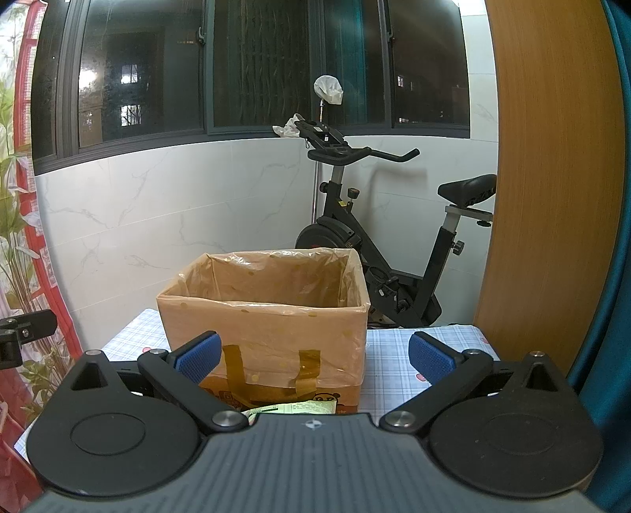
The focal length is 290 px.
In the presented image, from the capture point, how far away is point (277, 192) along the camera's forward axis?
1.560 meters

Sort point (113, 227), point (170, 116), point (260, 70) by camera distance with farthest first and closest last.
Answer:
point (260, 70), point (170, 116), point (113, 227)

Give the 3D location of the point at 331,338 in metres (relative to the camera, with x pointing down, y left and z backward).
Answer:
(0.098, -0.023, -0.368)

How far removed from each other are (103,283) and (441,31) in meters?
1.960

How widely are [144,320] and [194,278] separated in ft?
1.257

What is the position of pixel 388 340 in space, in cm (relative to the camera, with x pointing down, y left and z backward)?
(17.5, -16.7, -62.9)

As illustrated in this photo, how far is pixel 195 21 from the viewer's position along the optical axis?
1.081 m

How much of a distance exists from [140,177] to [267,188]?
0.668 m

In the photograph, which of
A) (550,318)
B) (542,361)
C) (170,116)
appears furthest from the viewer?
(170,116)

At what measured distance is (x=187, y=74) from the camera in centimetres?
119.1

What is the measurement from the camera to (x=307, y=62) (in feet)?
5.342

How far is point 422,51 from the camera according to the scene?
1.128 meters

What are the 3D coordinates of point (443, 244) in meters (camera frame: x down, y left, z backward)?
(-0.062, -0.467, -0.994)

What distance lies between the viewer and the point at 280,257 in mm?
544

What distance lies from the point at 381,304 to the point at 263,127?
1.135 meters

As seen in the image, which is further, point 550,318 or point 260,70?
point 260,70

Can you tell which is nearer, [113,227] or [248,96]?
[113,227]

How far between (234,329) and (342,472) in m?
0.356

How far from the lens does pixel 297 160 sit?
5.247ft

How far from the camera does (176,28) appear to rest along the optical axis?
103.7 cm

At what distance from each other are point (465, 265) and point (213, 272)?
1080mm

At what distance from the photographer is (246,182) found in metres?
1.425

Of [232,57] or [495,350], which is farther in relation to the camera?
[232,57]
